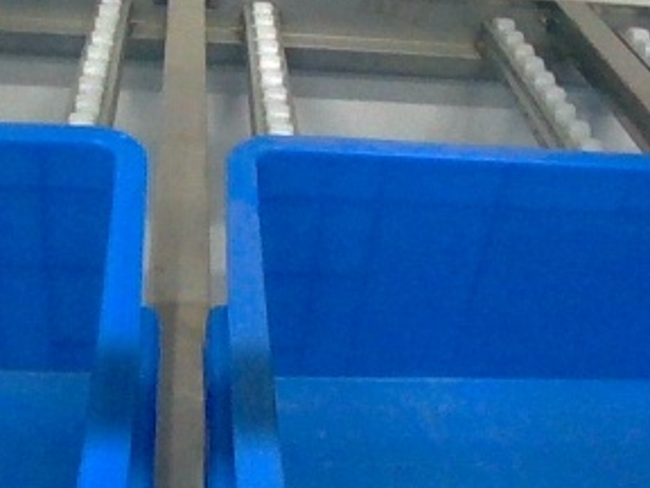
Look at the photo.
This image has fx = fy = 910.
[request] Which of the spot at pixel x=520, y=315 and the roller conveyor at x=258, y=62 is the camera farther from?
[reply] the roller conveyor at x=258, y=62
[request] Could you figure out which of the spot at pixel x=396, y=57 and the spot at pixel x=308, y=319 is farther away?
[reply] the spot at pixel x=396, y=57
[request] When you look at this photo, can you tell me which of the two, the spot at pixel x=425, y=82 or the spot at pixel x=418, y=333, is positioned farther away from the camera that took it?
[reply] the spot at pixel x=425, y=82
